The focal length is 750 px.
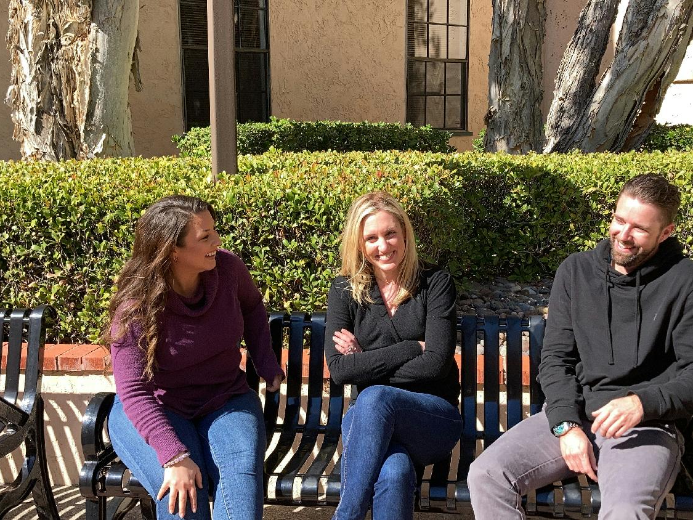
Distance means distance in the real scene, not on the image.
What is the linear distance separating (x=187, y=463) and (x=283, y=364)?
0.96 metres

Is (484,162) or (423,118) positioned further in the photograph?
(423,118)

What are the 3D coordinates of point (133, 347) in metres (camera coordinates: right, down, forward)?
(-0.78, 0.32, 2.77)

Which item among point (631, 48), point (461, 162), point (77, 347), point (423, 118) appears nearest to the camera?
point (77, 347)

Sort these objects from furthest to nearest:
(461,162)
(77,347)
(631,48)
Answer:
(631,48)
(461,162)
(77,347)

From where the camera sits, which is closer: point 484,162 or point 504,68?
point 484,162

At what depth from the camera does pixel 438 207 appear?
3.95 metres

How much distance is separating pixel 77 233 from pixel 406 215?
5.85ft

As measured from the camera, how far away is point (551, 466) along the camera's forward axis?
267cm

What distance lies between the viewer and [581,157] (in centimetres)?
562

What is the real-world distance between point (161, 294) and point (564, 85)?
17.1 feet

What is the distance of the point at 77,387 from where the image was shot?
3.71 m

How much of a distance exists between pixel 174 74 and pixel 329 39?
246 centimetres

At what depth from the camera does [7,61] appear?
920 cm

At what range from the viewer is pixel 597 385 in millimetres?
2742

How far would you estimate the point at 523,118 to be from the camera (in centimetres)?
723

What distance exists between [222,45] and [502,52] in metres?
4.03

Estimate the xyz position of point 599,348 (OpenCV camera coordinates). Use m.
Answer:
(0.93, 0.32, 2.73)

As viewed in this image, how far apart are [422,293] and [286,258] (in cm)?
94

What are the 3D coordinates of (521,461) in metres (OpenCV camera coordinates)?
(0.62, 0.71, 2.65)

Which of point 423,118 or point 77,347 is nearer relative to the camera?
point 77,347

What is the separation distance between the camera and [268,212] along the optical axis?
12.1ft

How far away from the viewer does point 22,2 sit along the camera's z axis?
577 centimetres
